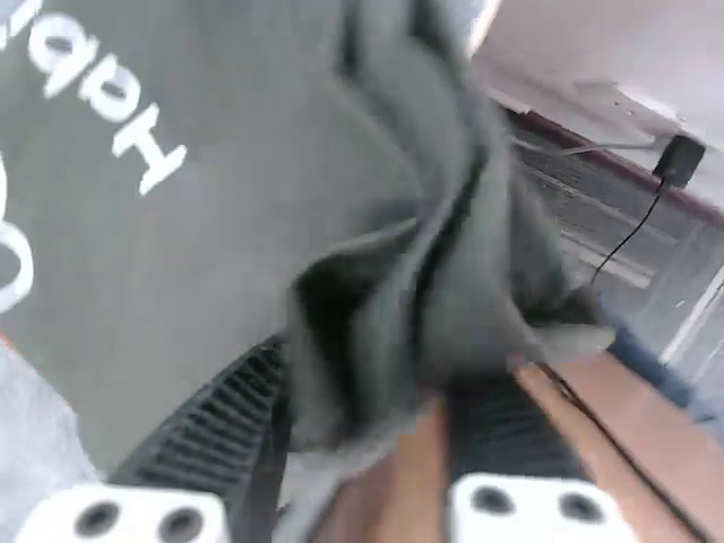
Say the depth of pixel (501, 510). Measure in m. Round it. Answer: 0.07 m
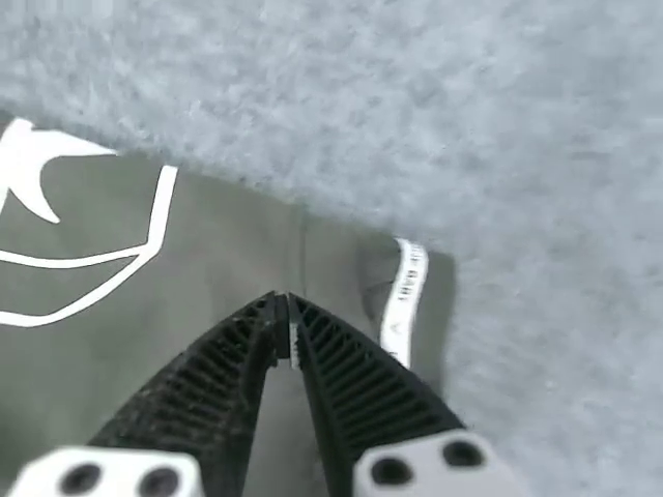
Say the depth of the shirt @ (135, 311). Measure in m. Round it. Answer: 0.17 m
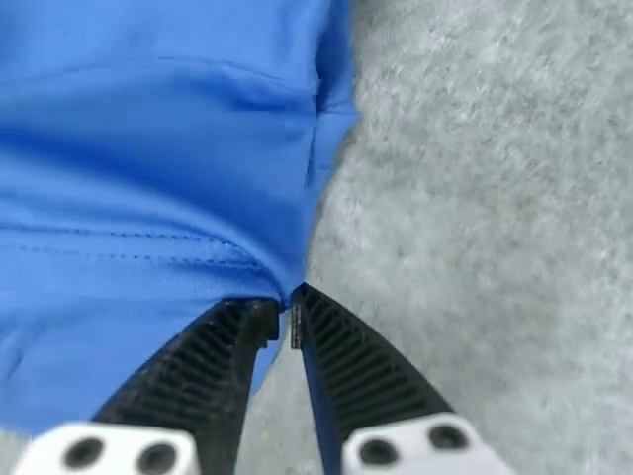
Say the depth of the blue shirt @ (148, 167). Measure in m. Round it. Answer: 0.14 m
